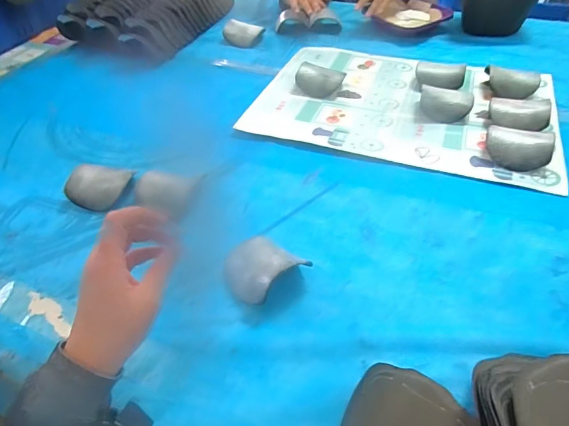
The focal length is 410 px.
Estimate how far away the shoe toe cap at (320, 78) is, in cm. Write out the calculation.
Edge pixels: (295, 74), (341, 86)
True span ≈ 9.5 cm
Span in the image = √((341 − 295)² + (86 − 74)²) = 48 px
Distance from the camera = focal length × true span / span in the image = 410 × 9.5 / 48 = 81.1 cm
